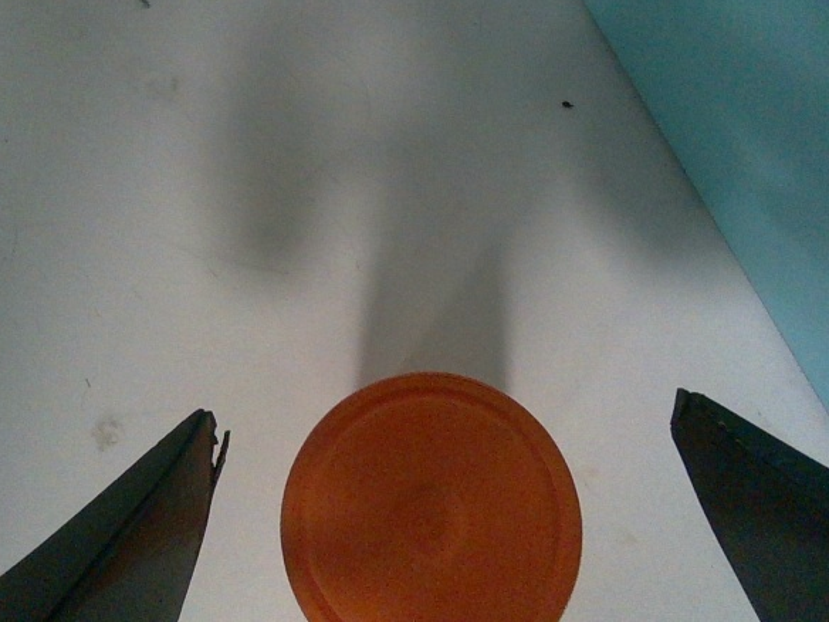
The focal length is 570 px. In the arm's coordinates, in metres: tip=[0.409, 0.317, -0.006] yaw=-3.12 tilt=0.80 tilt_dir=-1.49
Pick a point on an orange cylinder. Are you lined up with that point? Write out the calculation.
Orange cylinder: at (433, 503)
Where the gripper would land, going straight down: (419, 414)
Gap right in the picture ≈ 0.002 m
Gap up in the picture ≈ -0.014 m
Picture right, in the arm's axes = (cos(yaw), sin(yaw)) = (cos(-3.12), sin(-3.12)) = (-1.000, -0.022)
Picture up, in the arm's axes = (-sin(yaw), cos(yaw)) = (0.022, -1.000)
Move = gap right · picture right + gap up · picture up = 0.002 · (-1.000, -0.022) + (-0.014) · (0.022, -1.000) = (-0.002, 0.014) m
Goal = tip + move = (0.409, 0.317) + (-0.002, 0.014) = (0.407, 0.331) m
Distance to move = √((-0.002)² + 0.014²) = 0.014 m
Lined up (within 0.02 m)? 0.014 < 0.02, so yes
